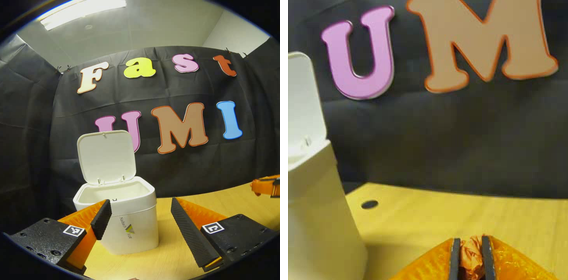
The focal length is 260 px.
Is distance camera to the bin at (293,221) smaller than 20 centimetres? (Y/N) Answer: N.
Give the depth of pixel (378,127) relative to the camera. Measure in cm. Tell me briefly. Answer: 80.5 centimetres or so.
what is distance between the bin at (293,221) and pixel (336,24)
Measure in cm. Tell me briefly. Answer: Around 70.9 centimetres.
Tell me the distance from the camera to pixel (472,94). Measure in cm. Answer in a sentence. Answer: It's about 66.0 centimetres away.
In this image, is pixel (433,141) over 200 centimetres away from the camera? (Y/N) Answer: N.
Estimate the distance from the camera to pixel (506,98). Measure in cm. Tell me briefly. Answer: Estimated at 63.1 centimetres.
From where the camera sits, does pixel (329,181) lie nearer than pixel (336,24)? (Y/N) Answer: Y.
